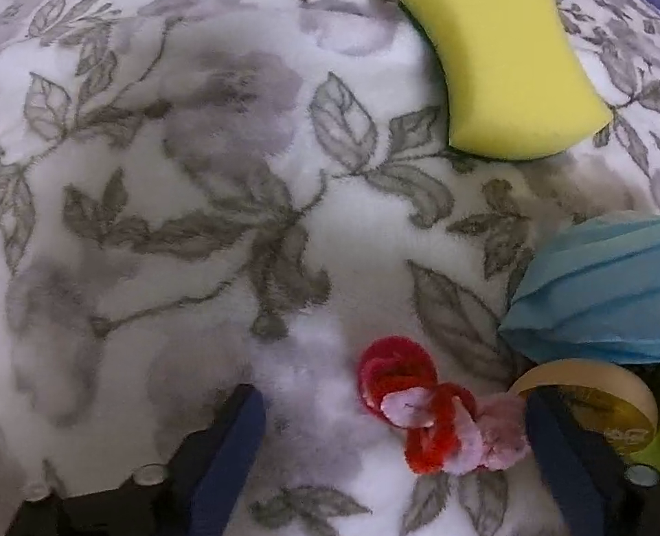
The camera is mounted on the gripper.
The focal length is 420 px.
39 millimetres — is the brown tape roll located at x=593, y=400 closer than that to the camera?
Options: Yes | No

No

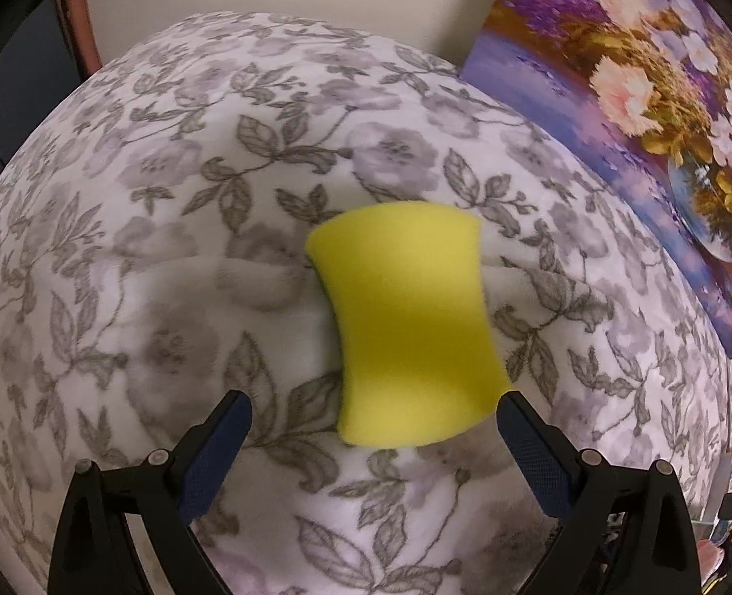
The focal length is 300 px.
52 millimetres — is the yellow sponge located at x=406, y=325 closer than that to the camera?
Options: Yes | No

No

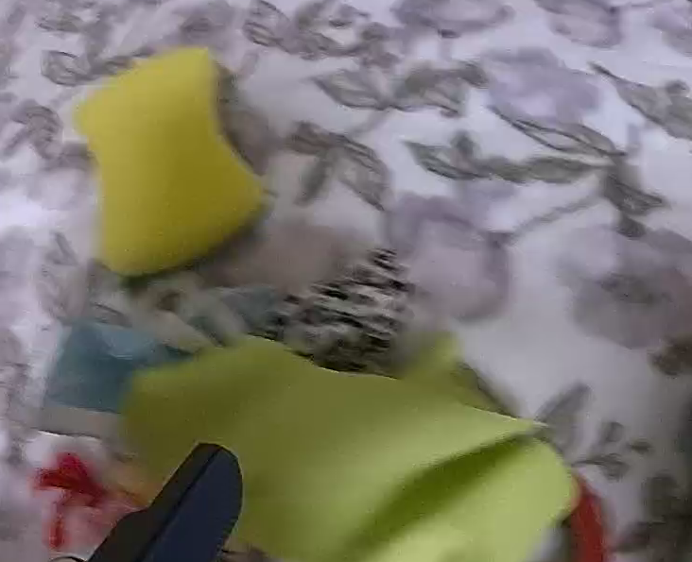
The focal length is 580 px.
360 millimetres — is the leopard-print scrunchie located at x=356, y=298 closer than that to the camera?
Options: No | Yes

Yes

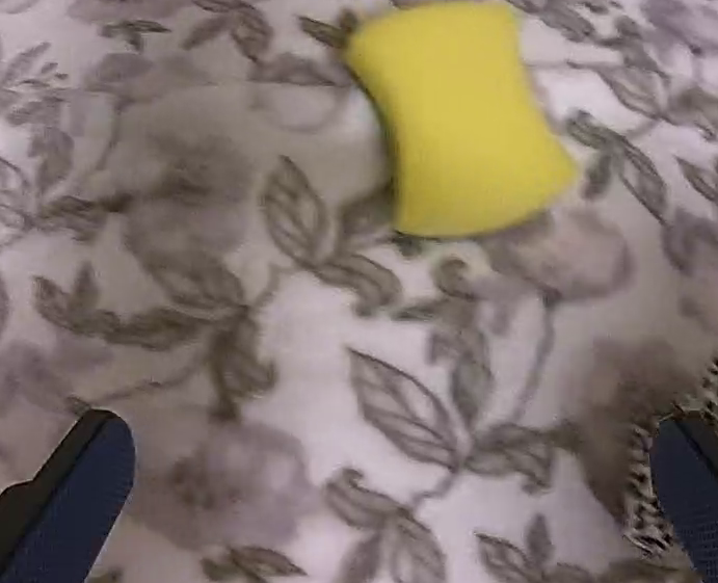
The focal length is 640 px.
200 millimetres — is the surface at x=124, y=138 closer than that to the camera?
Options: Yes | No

No

